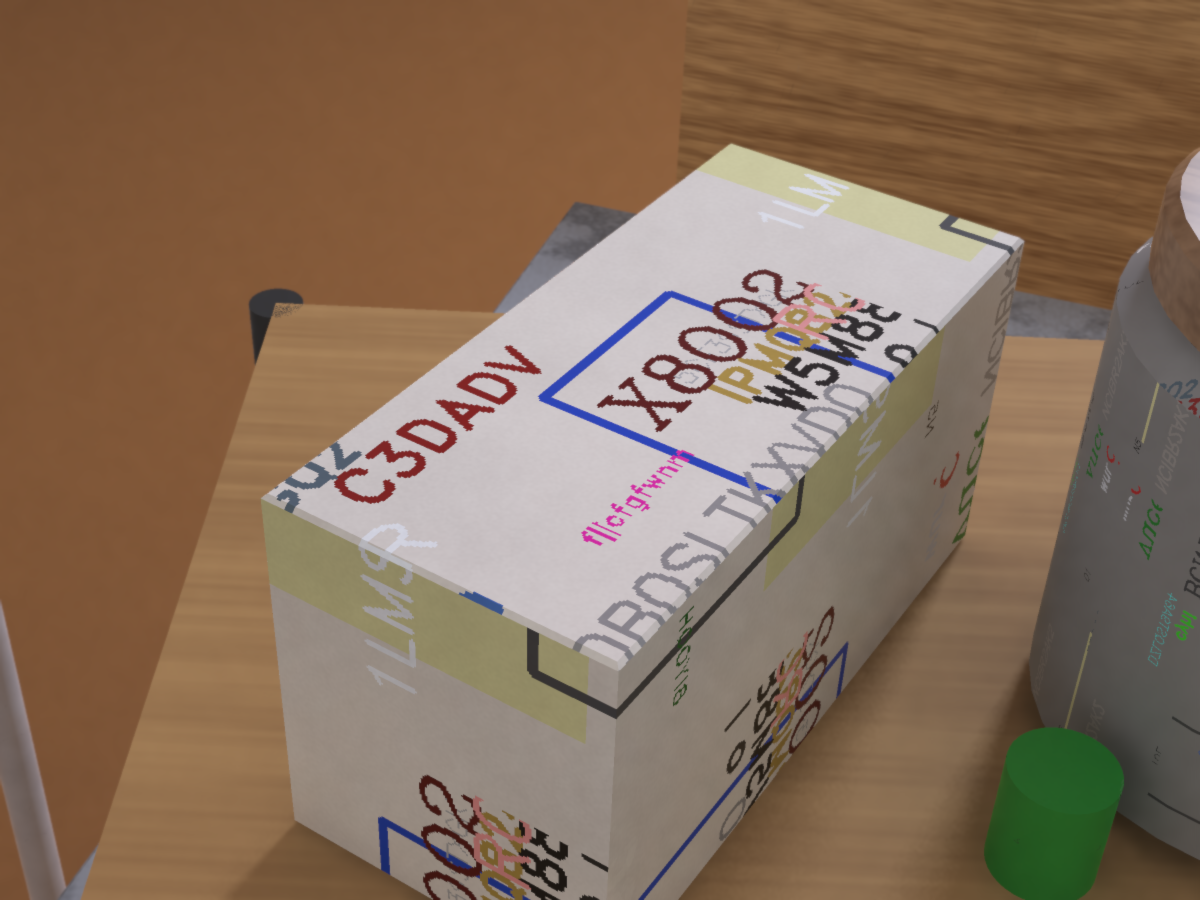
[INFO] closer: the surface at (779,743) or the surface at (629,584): The surface at (629,584).
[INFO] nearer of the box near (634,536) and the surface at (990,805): The box near (634,536).
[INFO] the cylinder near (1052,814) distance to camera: 28.8 centimeters.
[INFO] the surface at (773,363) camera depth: 29.7 centimeters.
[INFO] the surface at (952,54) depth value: 116.4 centimeters.
